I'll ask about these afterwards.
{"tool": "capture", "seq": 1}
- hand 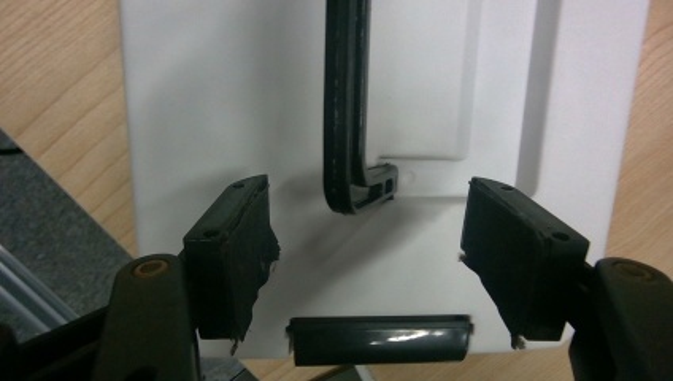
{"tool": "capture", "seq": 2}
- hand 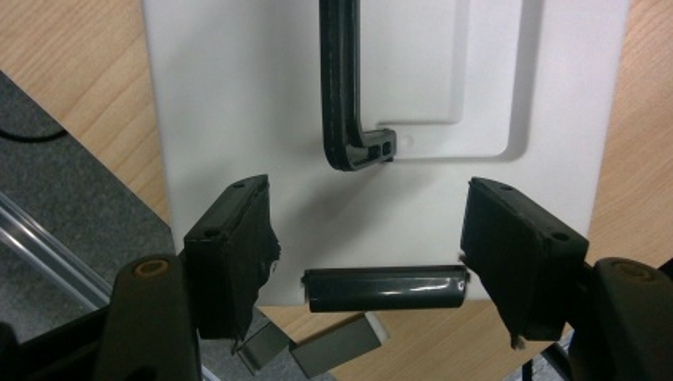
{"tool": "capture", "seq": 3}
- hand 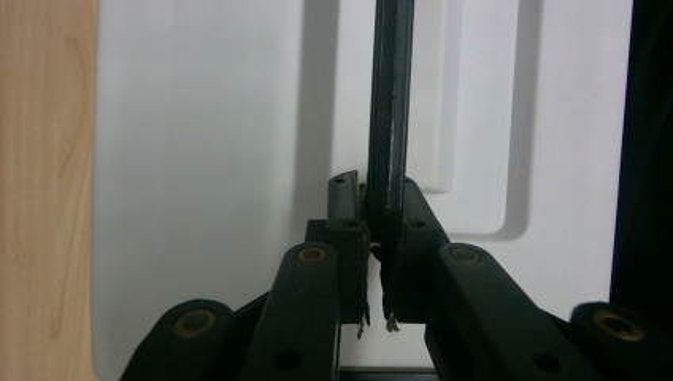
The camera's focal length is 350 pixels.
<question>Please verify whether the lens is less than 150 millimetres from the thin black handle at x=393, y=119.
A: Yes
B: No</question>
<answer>A</answer>
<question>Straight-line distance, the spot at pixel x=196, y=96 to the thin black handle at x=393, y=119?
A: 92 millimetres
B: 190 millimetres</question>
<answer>A</answer>
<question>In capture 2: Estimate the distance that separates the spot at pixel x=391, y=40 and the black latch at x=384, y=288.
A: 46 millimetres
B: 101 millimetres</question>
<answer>B</answer>
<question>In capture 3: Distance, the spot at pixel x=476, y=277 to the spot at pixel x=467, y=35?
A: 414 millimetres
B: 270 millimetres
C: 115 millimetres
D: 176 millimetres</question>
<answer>C</answer>
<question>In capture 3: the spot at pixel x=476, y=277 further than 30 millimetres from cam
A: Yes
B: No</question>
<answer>A</answer>
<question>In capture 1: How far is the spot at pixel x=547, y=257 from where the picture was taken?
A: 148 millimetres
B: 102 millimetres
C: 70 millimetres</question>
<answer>C</answer>
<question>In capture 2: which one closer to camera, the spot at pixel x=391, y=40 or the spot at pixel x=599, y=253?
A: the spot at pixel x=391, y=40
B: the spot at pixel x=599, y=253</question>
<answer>A</answer>
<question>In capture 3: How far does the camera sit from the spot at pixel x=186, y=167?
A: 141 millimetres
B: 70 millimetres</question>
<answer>A</answer>
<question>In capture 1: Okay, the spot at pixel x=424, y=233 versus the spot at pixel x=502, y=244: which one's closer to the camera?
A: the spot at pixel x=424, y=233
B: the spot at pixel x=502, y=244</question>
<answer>B</answer>
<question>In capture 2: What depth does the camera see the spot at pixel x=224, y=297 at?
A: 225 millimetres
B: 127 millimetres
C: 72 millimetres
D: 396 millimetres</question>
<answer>C</answer>
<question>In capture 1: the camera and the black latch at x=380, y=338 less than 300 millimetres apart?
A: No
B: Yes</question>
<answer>B</answer>
